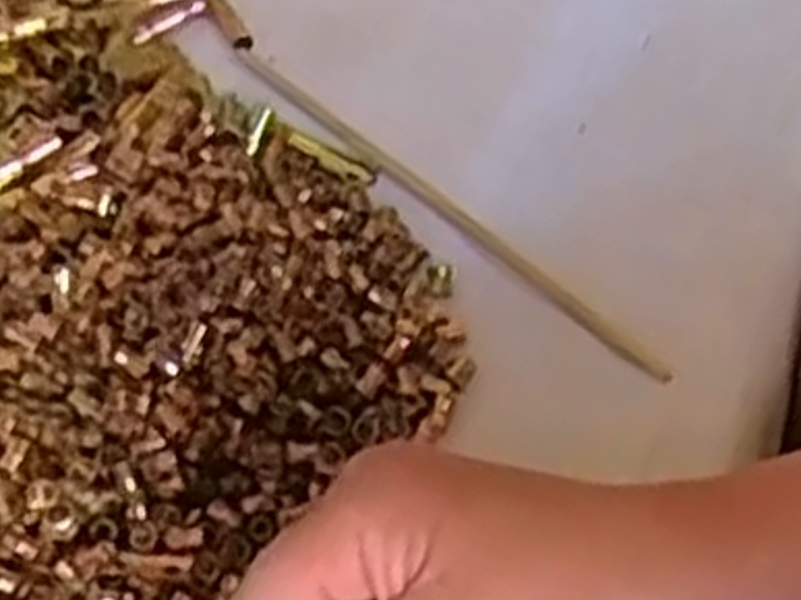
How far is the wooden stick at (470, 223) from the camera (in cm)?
51.8
